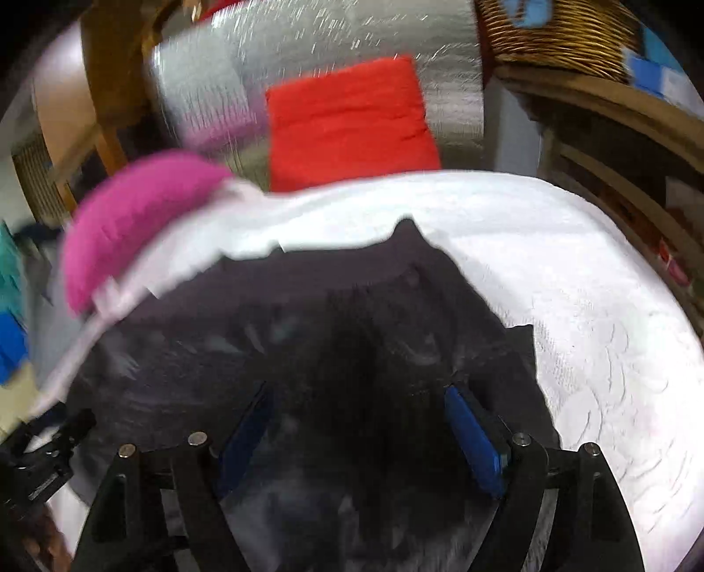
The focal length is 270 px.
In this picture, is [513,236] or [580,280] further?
[513,236]

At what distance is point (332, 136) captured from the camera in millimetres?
532

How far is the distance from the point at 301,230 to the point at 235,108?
0.599 metres

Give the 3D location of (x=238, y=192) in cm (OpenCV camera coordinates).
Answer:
(-23.7, -23.0, 47.9)

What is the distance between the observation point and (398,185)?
0.448m

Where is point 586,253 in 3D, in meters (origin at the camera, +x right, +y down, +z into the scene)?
(0.307, -0.070, 0.258)

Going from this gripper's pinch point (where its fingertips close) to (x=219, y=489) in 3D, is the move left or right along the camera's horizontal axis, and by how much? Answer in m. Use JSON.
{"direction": "left", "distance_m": 0.038}

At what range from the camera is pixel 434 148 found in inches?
21.40

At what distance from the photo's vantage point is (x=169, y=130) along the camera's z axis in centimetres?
60.9

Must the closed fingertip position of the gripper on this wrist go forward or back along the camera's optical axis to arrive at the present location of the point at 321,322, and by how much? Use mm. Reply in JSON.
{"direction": "forward", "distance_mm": 69}

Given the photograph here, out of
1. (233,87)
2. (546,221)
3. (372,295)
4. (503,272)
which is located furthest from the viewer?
(233,87)

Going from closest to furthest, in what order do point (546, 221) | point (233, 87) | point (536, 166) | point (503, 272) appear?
point (503, 272) → point (546, 221) → point (233, 87) → point (536, 166)

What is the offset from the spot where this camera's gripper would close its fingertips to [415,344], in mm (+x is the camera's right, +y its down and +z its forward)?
(37, -12, 40)

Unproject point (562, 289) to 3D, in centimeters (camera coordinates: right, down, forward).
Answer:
(22.2, -1.8, 22.9)

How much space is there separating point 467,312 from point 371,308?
0.230 feet

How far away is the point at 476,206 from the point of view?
36.3 centimetres

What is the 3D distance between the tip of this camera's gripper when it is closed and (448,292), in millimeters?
105

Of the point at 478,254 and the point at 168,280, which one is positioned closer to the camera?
the point at 478,254

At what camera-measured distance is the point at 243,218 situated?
44.2 centimetres

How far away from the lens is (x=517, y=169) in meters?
0.709

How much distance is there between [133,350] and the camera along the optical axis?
0.685 ft

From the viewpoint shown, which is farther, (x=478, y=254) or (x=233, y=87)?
(x=233, y=87)

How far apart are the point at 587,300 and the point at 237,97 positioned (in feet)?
3.079

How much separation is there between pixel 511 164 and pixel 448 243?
687mm

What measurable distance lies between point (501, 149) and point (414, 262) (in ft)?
2.447

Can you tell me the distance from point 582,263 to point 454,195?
230 millimetres

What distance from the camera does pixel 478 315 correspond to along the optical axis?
17.2 centimetres
